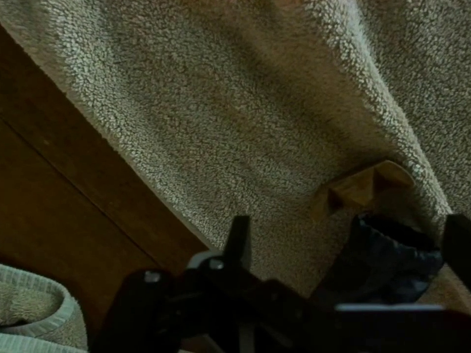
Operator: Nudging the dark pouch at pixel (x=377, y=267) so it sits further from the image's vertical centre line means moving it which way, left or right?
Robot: Right.
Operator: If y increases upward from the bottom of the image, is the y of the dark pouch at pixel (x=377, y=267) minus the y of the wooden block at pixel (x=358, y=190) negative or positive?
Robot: Negative.
